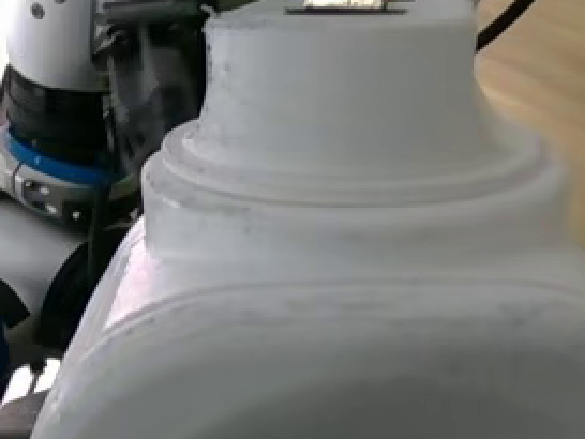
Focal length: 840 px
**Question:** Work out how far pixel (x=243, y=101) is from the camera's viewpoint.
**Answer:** 2.7 in

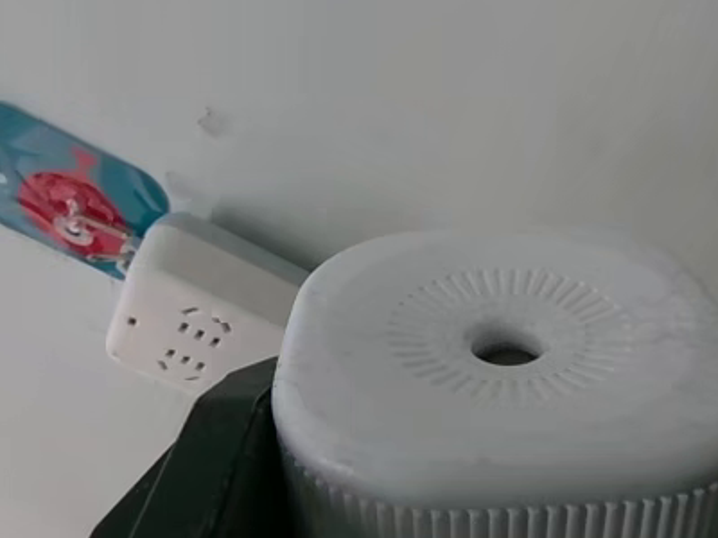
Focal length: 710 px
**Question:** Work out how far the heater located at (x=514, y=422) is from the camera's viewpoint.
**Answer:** 2.7 in

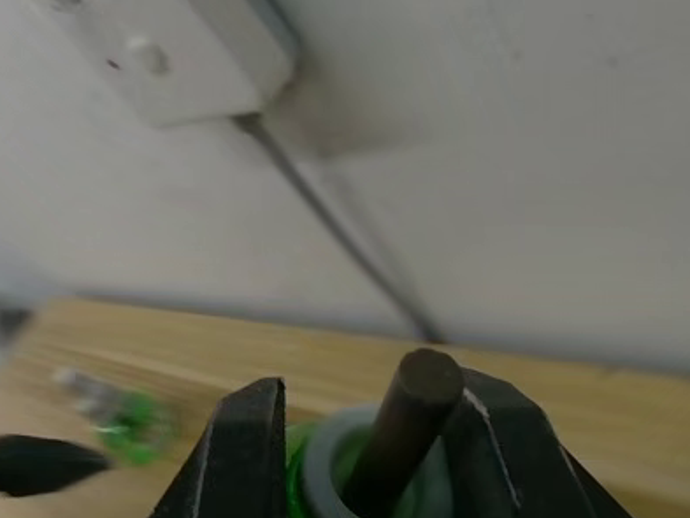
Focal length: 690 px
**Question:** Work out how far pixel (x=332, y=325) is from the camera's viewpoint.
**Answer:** 18.5 in

